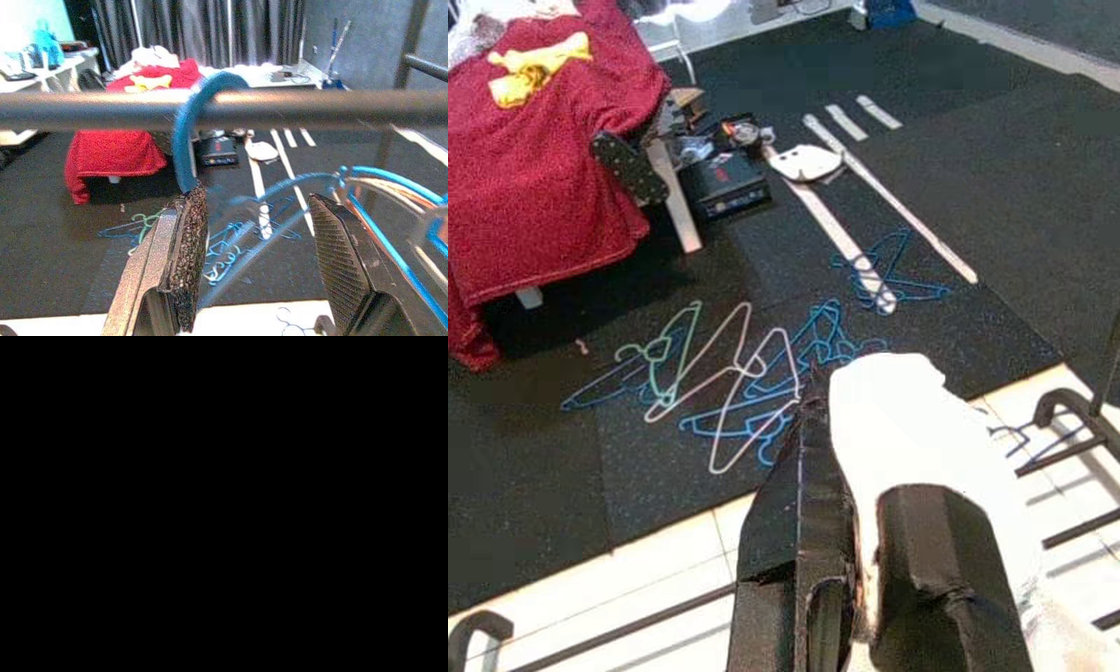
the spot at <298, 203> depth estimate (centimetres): 130.5
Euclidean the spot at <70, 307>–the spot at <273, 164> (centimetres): 112.9
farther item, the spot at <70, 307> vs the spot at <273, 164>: spot at <273, 164>
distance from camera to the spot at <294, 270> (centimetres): 101.9
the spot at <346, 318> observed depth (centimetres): 7.7
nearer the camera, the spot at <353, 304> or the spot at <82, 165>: spot at <353, 304>
